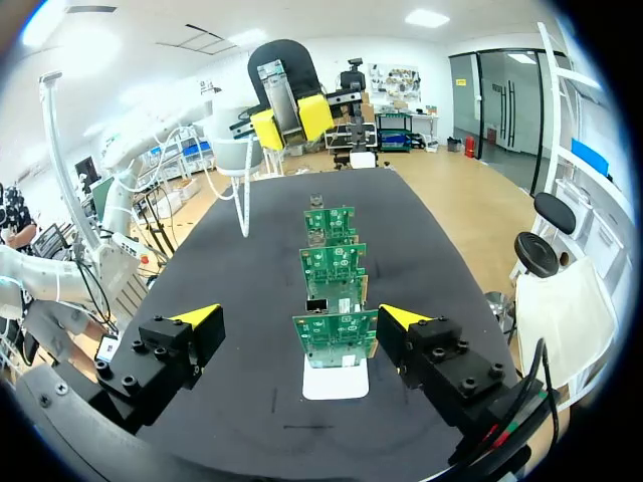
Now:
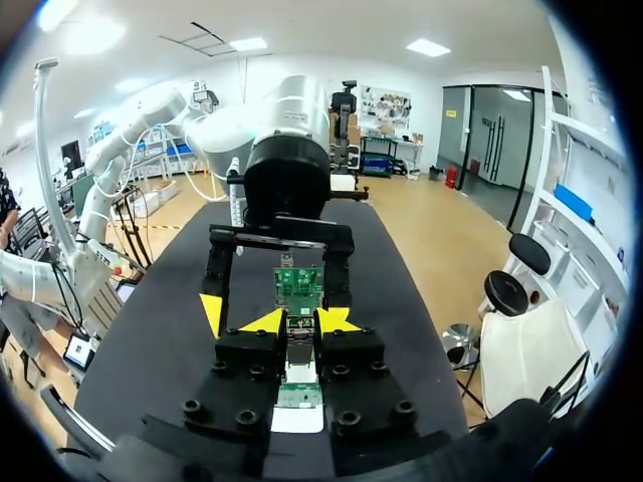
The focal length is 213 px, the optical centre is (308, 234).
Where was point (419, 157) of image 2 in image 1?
[435, 129]
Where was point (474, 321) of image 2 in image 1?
[507, 289]
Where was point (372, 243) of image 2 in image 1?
[400, 202]
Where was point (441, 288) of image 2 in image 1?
[472, 257]
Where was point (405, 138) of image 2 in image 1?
[419, 111]
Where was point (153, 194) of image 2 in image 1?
[174, 193]
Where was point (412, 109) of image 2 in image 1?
[422, 82]
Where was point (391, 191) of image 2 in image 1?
[412, 165]
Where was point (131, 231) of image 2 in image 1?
[156, 229]
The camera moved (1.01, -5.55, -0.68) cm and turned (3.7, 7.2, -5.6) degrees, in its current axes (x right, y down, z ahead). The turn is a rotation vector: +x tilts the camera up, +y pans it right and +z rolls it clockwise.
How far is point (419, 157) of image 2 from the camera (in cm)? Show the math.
Match in image 1: (435, 129)
Lens distortion: too large to triangulate
Depth ≈ 406.9 cm
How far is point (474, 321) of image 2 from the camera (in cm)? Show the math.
Match in image 1: (507, 289)
Lens distortion: too large to triangulate
Depth ≈ 107.8 cm
